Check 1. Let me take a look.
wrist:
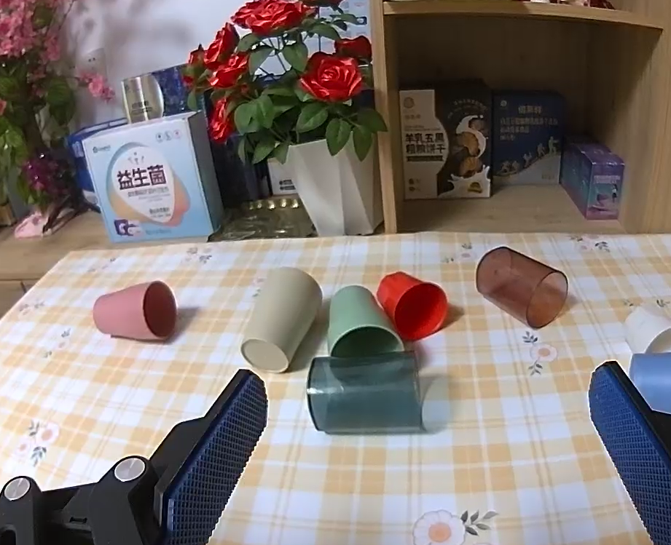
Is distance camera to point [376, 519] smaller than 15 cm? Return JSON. {"answer": false}
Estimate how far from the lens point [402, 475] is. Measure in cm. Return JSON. {"answer_cm": 33.8}
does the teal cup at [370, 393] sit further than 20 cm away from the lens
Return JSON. {"answer": true}
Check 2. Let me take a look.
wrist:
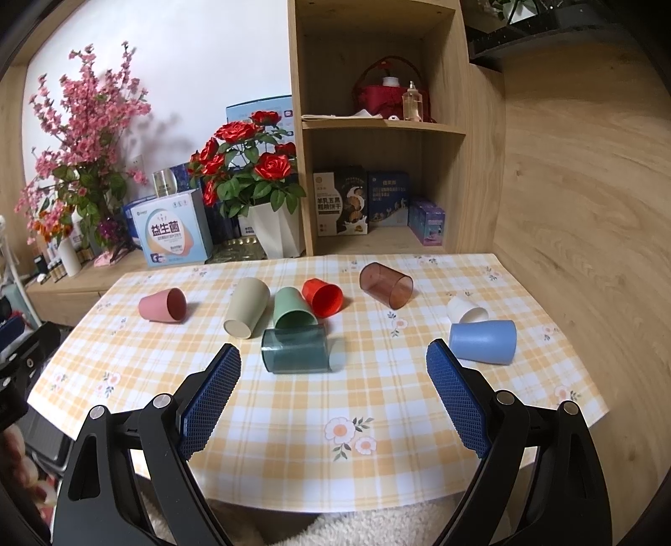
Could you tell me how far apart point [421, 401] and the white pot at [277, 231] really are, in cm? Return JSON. {"answer_cm": 53.4}
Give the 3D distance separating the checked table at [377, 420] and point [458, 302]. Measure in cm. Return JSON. {"answer_cm": 25.1}
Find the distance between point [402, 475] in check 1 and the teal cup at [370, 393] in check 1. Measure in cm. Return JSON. {"answer_cm": 7.3}
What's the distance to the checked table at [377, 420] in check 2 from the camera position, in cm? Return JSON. {"answer_cm": 29.6}
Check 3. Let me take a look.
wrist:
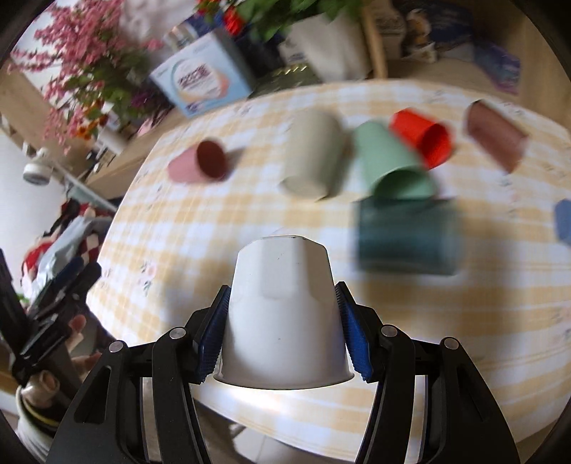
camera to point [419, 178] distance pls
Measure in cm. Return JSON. {"answer_cm": 17.2}
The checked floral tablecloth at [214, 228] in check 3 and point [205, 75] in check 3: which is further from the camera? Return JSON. {"answer": "point [205, 75] in check 3"}
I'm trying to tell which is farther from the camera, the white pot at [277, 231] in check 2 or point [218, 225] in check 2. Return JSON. {"answer": "point [218, 225] in check 2"}
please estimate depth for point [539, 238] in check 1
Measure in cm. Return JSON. {"answer_cm": 63.5}
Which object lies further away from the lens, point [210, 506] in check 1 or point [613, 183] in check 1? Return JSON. {"answer": "point [613, 183] in check 1"}
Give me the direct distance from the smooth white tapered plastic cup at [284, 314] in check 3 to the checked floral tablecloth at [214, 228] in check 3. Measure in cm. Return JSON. {"answer_cm": 24.5}
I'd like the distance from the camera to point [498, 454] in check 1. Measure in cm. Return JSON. {"answer_cm": 33.5}
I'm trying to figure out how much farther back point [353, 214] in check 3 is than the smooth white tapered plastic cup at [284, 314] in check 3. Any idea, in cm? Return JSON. {"answer_cm": 15.3}
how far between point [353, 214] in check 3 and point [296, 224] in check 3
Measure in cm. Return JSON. {"answer_cm": 6.7}
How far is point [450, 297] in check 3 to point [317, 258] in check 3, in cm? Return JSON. {"answer_cm": 16.1}
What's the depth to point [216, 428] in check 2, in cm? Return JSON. {"answer_cm": 28.4}
